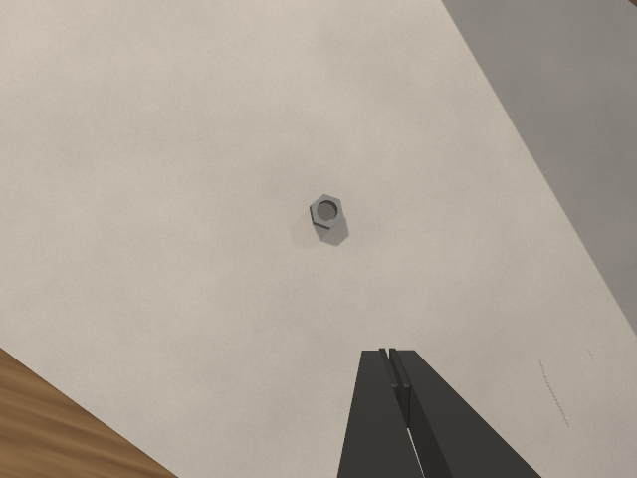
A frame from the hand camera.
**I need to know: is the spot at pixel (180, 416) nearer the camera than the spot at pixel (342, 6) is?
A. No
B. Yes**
B

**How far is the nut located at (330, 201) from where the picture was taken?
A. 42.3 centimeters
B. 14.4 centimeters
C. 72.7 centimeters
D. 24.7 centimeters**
B

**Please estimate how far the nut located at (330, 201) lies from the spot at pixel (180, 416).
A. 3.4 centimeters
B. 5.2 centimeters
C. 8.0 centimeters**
C

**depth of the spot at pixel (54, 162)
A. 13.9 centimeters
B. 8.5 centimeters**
A

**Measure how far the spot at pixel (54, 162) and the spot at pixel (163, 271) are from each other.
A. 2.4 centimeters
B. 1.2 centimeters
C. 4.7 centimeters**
C

